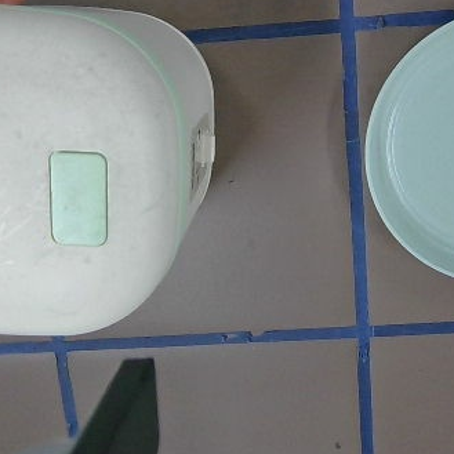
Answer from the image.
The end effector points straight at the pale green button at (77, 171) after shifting 113 millimeters to the left and 27 millimeters up.
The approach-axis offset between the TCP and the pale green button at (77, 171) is 135 millimeters.
